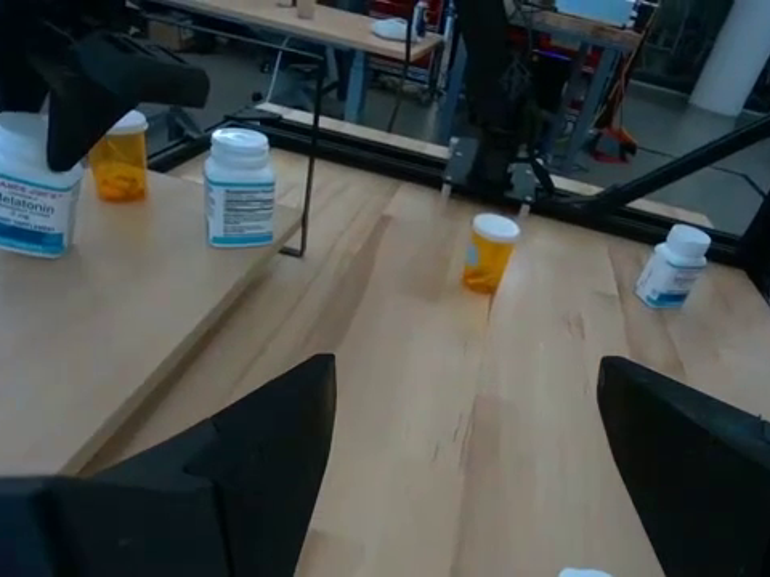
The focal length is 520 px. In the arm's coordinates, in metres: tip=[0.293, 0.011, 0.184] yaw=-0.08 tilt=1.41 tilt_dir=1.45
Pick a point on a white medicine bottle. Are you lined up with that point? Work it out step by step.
White medicine bottle: pixel (24, 191)
Spot straight below the gripper: below the image
Offset right in the image: about -0.247 m
Offset up in the image: about 0.219 m
Image right, in the arm's axes = (cos(yaw), sin(yaw)) = (cos(-0.08), sin(-0.08)) = (0.997, -0.080)
Image up, in the arm's axes = (-sin(yaw), cos(yaw)) = (0.080, 0.997)
Move = offset right * image right + offset up * image up = -0.247 * (0.997, -0.080) + 0.219 * (0.080, 0.997) = (-0.229, 0.238) m
Goal = tip + move = (0.293, 0.011) + (-0.229, 0.238) = (0.064, 0.249) m
Distance to move = sqrt((-0.229)^2 + 0.238^2) = 0.330 m
Lined up (within 0.02 m)? 0.330 >= 0.02, so no
